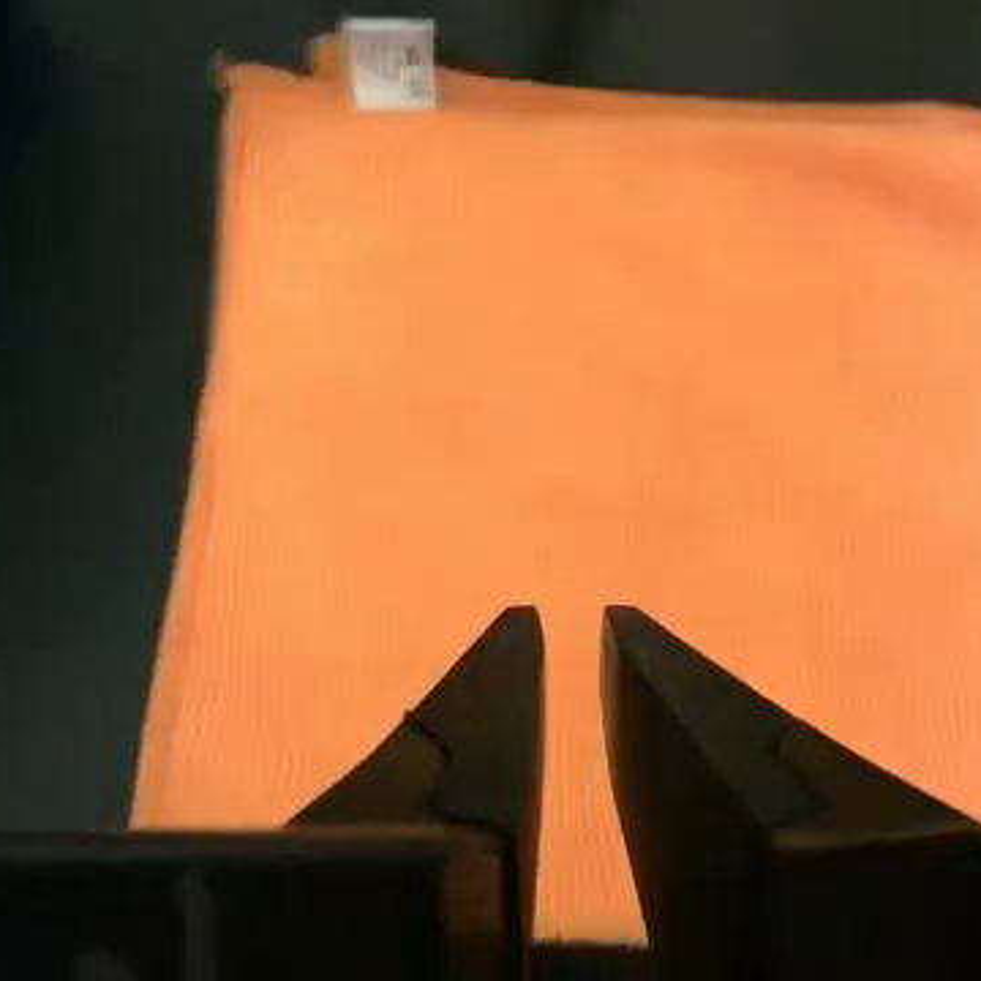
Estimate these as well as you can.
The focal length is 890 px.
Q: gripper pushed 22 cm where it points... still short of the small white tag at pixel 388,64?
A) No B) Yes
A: A
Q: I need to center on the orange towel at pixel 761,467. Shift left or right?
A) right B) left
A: A
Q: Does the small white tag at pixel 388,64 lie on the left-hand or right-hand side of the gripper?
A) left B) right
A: A
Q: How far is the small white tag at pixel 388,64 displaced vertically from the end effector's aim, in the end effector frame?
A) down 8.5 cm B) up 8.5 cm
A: B
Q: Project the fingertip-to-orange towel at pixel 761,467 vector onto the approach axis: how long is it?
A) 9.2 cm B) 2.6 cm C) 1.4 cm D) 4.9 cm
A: A
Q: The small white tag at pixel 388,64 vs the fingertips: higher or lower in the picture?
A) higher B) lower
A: A
